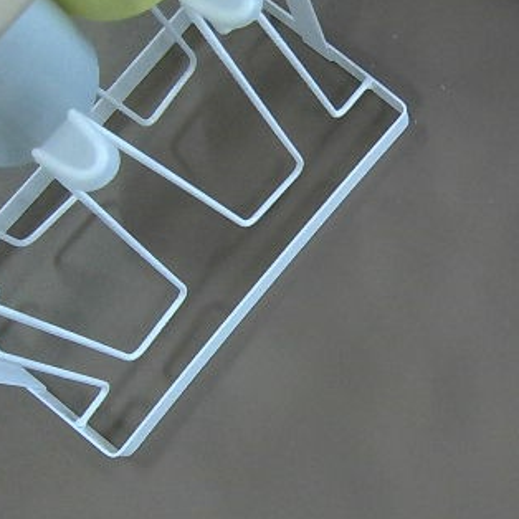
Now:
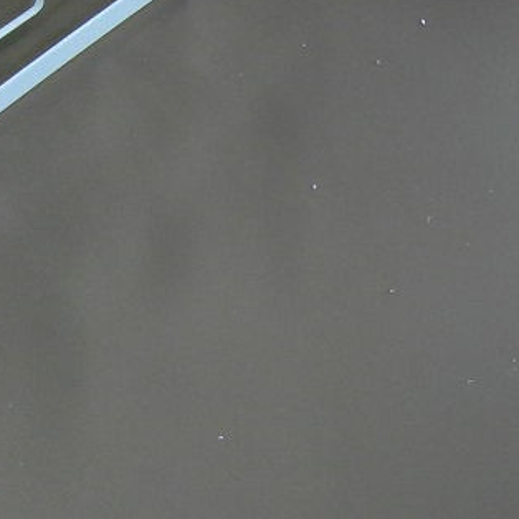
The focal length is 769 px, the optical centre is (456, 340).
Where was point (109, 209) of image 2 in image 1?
[390, 354]
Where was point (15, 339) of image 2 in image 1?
[327, 493]
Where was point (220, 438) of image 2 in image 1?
out of view
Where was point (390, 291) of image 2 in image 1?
out of view
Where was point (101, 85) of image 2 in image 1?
[362, 233]
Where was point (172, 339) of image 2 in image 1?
[469, 475]
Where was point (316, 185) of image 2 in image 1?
out of view
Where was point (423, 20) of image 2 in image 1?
out of view
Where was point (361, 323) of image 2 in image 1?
out of view
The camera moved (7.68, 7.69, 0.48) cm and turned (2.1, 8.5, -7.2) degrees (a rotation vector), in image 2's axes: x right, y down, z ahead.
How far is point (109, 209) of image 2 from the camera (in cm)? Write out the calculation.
In image 1: (390, 354)
Lens distortion: small
Corrected for the turn = (390, 354) rotated by (-2.1, -8.5, 7.2) degrees = (270, 367)
Disparity in x = 270 - 109 = 161 px
Pixels from centre = 270 - 456 = -186 px
Depth = (focal length * move right - pixels from centre * move ahead) / disparity = (769 * 7.68 - (-186) * 0.48) / 161 = (5905.92 - (-89.28)) / 161 = 5995.2 / 161 = 37.2 cm
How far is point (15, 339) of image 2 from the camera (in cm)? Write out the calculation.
In image 1: (327, 493)
Lens distortion: small
Corrected for the turn = (327, 493) rotated by (-2.1, -8.5, 7.2) degrees = (183, 503)
Disparity in x = 183 - 15 = 168 px
Pixels from centre = 183 - 456 = -273 px
Depth = (focal length * move right - pixels from centre * move ahead) / disparity = (769 * 7.68 - (-273) * 0.48) / 168 = (5905.92 - (-131.04)) / 168 = 6036.96 / 168 = 35.9 cm
